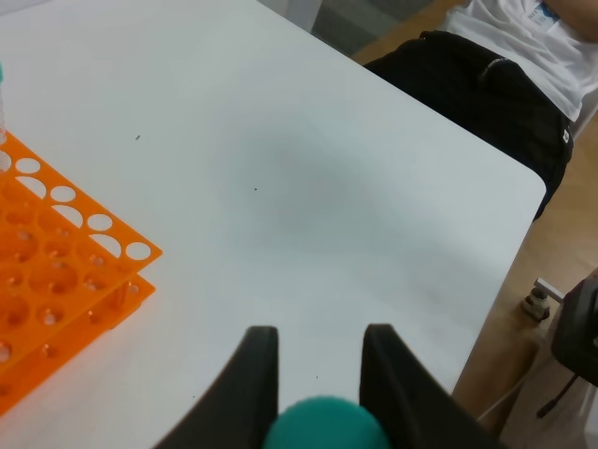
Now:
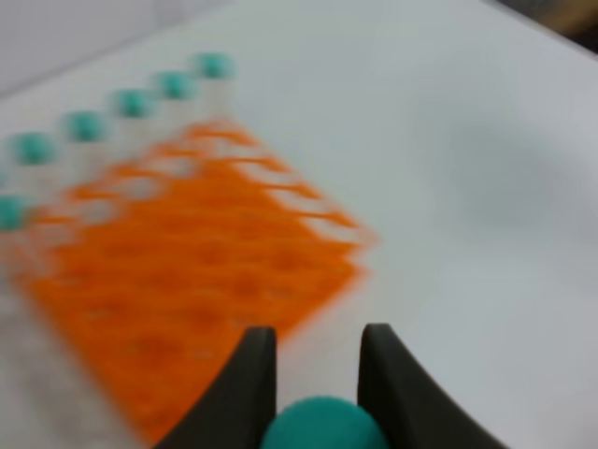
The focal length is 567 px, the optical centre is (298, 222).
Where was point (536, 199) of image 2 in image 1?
[347, 199]
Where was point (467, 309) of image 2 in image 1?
[282, 304]
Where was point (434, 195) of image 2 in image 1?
[253, 195]
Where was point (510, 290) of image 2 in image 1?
[322, 284]
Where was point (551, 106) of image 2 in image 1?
[362, 113]
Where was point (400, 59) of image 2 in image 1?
[223, 60]
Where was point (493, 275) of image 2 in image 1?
[307, 271]
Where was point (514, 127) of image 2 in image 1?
[329, 132]
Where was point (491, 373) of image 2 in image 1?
[303, 365]
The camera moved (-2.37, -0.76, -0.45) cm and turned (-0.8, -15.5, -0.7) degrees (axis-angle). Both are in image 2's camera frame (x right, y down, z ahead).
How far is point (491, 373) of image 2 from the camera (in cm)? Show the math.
Same point in image 1: (303, 365)
Lens distortion: small
With the camera's turn undone = (303, 365) rotated by (0.8, 15.5, 0.7) degrees = (459, 363)
Parallax in x = 459 - 491 = -32 px
Pixels from centre = 459 - 298 = 161 px
Depth = (focal length * move right - pixels from centre * move ahead) / parallax = (567 * (-2.37) - 161 * (-0.45)) / (-32) = (-1343.79 - (-72.45)) / (-32) = -1271.34 / (-32) = 39.7 cm
